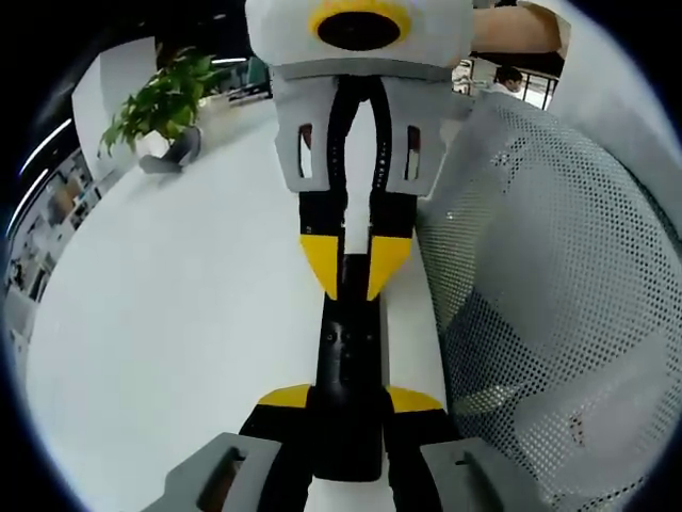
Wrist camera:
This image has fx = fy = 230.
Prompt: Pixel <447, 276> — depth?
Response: 18 centimetres

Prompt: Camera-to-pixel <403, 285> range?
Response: 17 centimetres

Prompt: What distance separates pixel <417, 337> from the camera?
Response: 14 centimetres

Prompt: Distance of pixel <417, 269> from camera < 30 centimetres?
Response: yep

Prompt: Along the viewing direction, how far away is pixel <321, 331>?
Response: 14 centimetres

